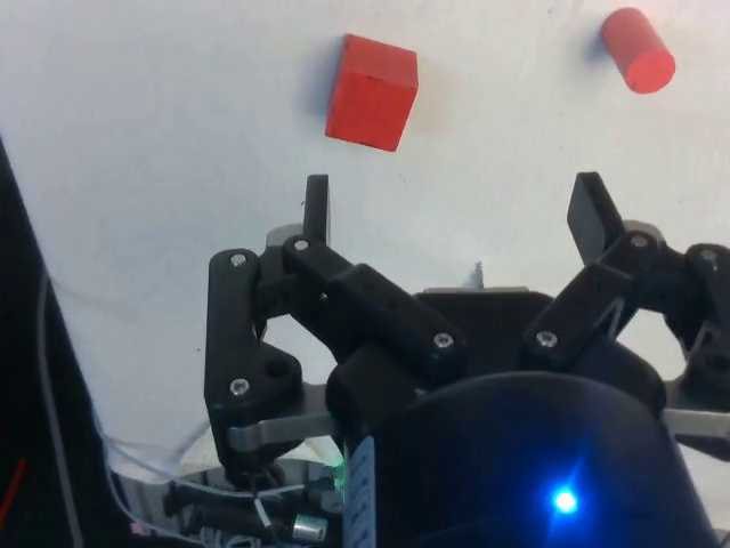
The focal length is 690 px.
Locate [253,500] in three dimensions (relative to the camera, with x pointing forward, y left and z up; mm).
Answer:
(840, 137, -258)

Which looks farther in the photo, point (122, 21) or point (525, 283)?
point (525, 283)

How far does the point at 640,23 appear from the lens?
42.9 centimetres

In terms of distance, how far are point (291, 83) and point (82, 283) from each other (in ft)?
0.91

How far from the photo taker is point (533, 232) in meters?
0.57

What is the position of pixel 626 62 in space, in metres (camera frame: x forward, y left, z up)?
(0.415, -0.154, 0.133)

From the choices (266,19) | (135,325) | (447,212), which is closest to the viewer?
(266,19)

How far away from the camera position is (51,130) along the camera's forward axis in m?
0.51

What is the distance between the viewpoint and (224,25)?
0.46 metres

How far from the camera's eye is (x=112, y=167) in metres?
0.53

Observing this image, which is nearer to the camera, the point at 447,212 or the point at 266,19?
the point at 266,19

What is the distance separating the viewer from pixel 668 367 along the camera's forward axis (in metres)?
0.69

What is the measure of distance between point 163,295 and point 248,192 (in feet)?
0.48

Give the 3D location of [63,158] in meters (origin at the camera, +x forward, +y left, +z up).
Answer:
(0.529, 0.230, 0.097)

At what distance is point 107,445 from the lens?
0.79 m

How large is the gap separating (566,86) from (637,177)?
0.10m

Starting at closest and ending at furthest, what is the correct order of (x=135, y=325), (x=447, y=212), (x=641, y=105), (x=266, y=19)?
(x=266, y=19)
(x=641, y=105)
(x=447, y=212)
(x=135, y=325)

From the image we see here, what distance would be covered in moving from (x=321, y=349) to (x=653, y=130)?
35.2cm

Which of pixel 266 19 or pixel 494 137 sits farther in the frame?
pixel 494 137

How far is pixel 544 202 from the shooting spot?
549mm

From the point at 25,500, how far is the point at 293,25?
1267 mm

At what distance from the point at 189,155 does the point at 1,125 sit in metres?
0.14

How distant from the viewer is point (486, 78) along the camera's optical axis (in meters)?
0.48
